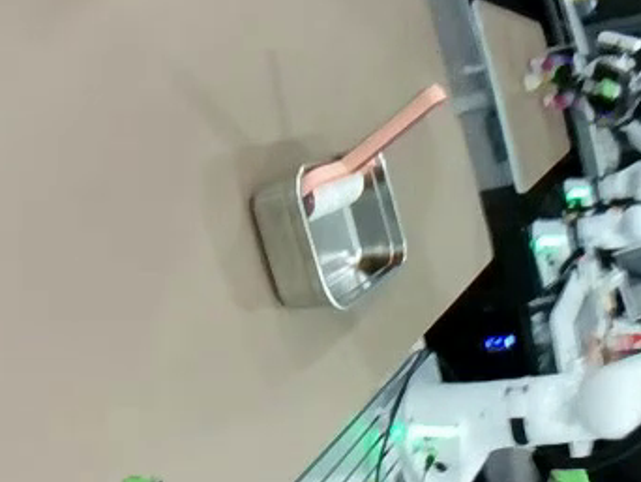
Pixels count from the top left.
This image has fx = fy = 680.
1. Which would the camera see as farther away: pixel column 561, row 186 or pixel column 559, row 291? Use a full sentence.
Comparing pixel column 559, row 291 and pixel column 561, row 186, the more distant object is pixel column 561, row 186.
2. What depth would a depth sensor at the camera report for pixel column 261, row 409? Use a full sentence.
The distance from the camera to pixel column 261, row 409 comes out to 53.3 cm.
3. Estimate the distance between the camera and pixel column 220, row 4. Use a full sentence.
The z-distance from the camera to pixel column 220, row 4 is 58.7 cm.
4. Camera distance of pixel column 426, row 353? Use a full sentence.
The range from the camera to pixel column 426, row 353 is 116.5 cm.
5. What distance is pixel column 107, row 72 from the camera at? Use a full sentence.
The distance between the lens and pixel column 107, row 72 is 45.6 cm.
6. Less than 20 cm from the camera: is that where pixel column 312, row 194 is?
No.
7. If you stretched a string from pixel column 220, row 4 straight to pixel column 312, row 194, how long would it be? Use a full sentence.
distance from pixel column 220, row 4 to pixel column 312, row 194 is roughly 19.3 cm
